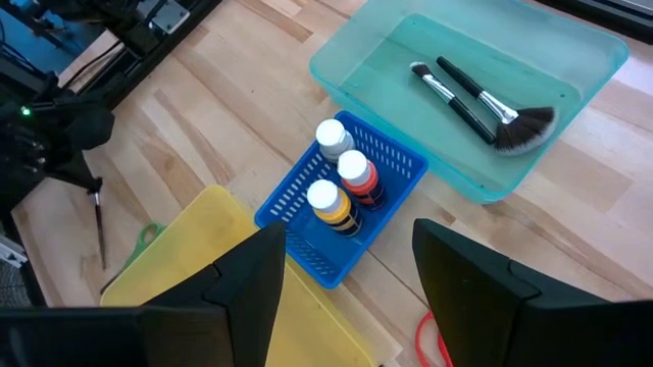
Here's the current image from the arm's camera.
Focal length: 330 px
To be placed on the yellow tray at (x=316, y=339), does the blue basket at (x=328, y=253) have to go down or up in the frame? Down
Moving the yellow tray at (x=316, y=339) horizontally to reach the thin brush at (x=420, y=69): right or left? Right
Looking at the frame, which way is the thin brush at (x=420, y=69) from the blue basket at (x=328, y=253), up or down? Up
